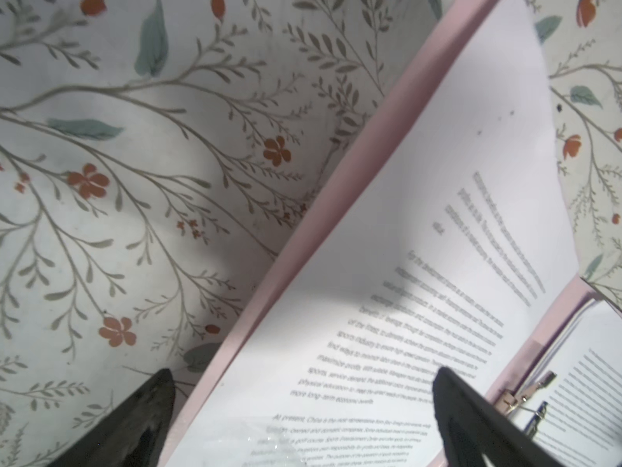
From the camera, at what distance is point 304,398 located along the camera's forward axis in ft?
0.492

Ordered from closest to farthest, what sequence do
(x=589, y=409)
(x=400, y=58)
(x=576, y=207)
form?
(x=400, y=58), (x=576, y=207), (x=589, y=409)

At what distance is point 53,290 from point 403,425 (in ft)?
0.750

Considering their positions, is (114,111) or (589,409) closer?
(114,111)

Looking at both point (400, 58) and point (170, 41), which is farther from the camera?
point (400, 58)

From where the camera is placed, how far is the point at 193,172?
0.429 feet

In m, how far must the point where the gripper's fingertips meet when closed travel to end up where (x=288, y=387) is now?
0.060

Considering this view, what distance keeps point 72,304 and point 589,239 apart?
0.349 meters

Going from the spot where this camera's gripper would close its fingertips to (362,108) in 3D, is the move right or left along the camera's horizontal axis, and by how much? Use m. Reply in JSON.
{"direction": "right", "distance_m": 0.032}

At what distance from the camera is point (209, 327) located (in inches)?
6.03

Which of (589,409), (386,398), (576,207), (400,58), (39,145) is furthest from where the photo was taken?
(589,409)

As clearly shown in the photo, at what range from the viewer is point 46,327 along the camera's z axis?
131 millimetres

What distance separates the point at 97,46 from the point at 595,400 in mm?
458

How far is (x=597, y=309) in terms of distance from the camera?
22.2 centimetres

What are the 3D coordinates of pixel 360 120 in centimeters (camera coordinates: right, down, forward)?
(2.7, -5.8, 14.5)

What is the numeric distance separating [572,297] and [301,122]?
248mm

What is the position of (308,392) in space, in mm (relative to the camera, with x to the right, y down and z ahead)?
(-2, 85, 150)

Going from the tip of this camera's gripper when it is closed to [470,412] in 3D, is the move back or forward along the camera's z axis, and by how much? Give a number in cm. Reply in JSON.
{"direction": "back", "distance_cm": 1.9}

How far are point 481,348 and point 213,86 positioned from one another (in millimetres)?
233

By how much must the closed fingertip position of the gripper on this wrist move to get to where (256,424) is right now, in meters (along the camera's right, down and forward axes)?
(-0.028, 0.052, 0.056)

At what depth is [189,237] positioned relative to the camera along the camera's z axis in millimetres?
138

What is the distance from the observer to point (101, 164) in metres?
0.120

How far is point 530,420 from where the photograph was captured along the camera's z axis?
0.244 meters

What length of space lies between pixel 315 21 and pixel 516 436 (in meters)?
0.163

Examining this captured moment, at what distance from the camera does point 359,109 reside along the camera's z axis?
0.470 ft

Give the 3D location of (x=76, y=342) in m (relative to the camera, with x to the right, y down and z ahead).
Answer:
(-0.127, 0.055, 0.137)
